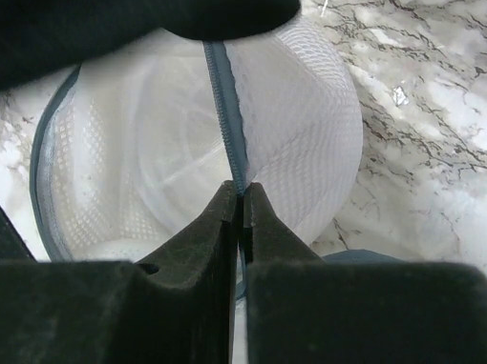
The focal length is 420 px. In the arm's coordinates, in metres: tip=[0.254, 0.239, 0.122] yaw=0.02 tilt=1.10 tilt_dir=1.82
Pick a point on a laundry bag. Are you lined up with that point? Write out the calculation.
Laundry bag: at (182, 115)
Going straight down, the gripper lands at: (289, 194)
Offset right in the image ≈ -0.065 m
Offset up in the image ≈ 0.045 m
Image right, in the arm's axes = (cos(yaw), sin(yaw)) = (cos(0.02), sin(0.02)) = (1.000, 0.020)
Image up, in the arm's axes = (-sin(yaw), cos(yaw)) = (-0.020, 1.000)
Move = offset right × image right + offset up × image up = -0.065 × (1.000, 0.020) + 0.045 × (-0.020, 1.000) = (-0.066, 0.044) m
Target = tip + move = (0.254, 0.239) + (-0.066, 0.044) = (0.188, 0.283) m
Length of the move = √((-0.066)² + 0.044²) = 0.079 m
Lined up (within 0.02 m)? 0.079 ≥ 0.02, so no
